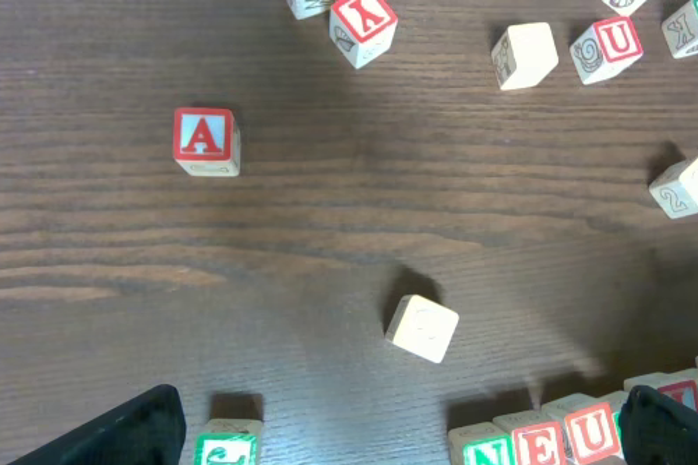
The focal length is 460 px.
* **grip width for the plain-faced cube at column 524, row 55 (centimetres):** 4
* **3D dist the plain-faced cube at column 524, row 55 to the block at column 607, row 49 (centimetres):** 6
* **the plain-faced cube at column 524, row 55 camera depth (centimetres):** 29
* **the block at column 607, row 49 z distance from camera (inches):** 12
